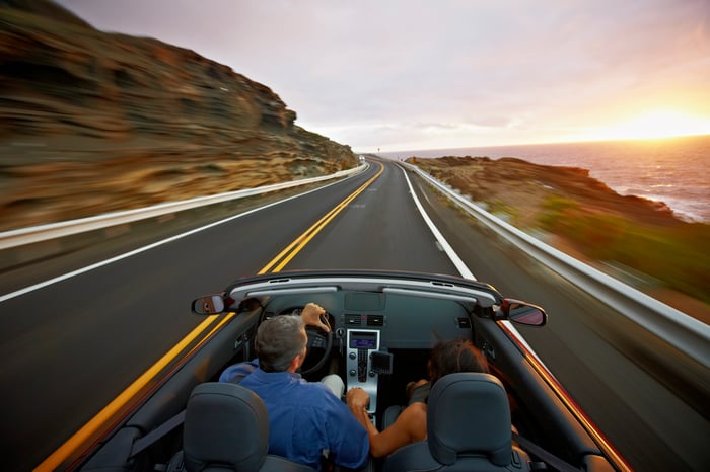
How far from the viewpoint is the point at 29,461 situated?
2467 millimetres

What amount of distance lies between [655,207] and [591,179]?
13.7 m

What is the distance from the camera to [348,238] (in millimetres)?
8977

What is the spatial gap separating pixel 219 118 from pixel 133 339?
2408 centimetres

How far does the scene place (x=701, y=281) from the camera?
5.10 metres

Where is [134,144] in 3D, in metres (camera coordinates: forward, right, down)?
(15.16, -9.45, -3.93)

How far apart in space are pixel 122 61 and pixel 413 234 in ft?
58.1

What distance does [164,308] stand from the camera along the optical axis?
488 centimetres

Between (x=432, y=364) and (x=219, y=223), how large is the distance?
10.4m

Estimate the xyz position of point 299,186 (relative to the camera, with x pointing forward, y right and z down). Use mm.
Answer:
(25266, -3949, -3514)

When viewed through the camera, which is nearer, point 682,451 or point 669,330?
point 682,451

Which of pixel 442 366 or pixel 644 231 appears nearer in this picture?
pixel 442 366

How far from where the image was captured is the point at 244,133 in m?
26.0

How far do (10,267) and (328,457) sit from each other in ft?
25.2

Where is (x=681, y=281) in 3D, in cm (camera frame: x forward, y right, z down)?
(523, 483, 67)

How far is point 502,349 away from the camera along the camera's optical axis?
244 centimetres

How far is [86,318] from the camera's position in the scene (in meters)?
4.57

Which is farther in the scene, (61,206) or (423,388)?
(61,206)

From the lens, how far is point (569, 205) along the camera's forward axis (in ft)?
36.8

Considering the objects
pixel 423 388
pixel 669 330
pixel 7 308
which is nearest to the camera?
pixel 423 388

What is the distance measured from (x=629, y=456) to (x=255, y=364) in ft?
8.89

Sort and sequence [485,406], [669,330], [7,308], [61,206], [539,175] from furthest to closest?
1. [539,175]
2. [61,206]
3. [7,308]
4. [669,330]
5. [485,406]

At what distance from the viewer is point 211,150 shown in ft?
64.7
